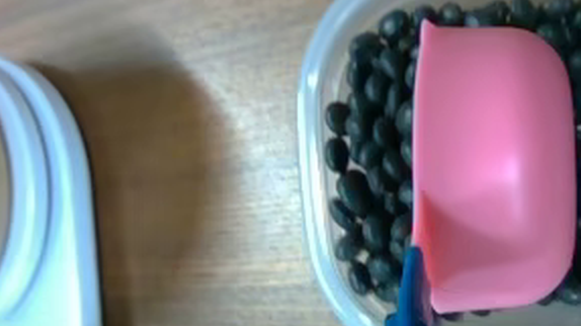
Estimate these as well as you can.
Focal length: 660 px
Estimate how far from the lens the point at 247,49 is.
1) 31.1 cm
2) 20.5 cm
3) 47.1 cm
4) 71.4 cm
1)
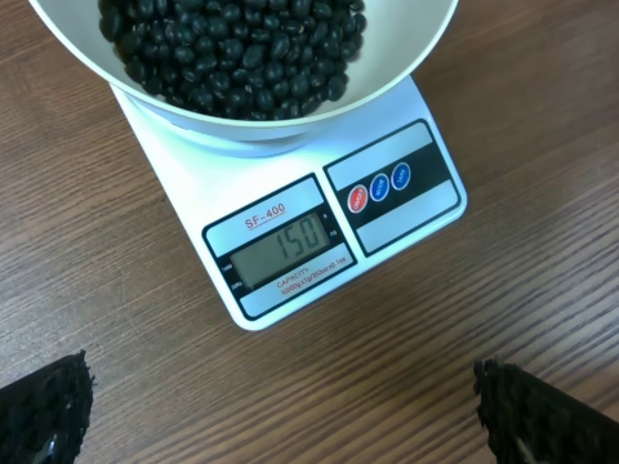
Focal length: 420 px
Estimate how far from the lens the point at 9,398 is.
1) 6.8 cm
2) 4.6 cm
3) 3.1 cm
1)
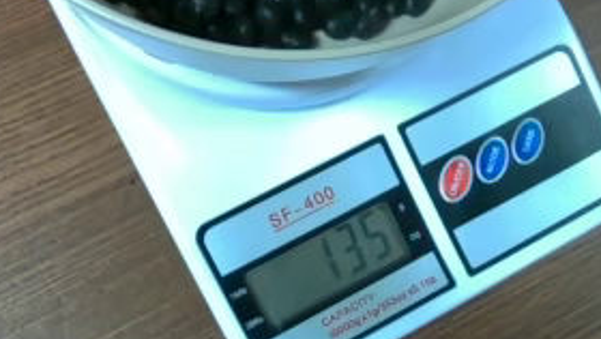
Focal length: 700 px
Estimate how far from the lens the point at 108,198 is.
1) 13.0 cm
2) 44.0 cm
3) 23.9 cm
3)
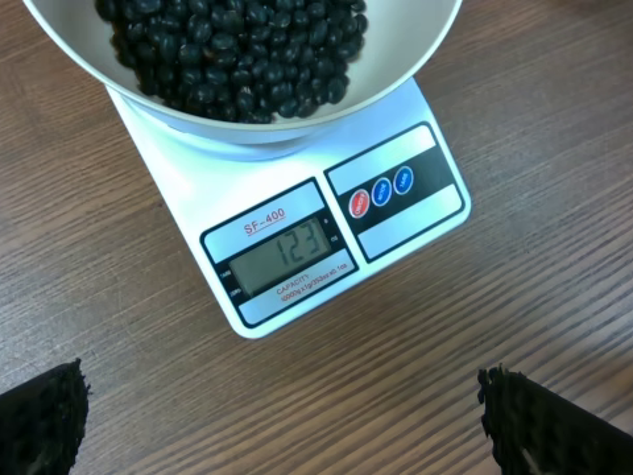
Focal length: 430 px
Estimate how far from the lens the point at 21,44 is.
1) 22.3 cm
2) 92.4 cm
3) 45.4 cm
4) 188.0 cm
1)
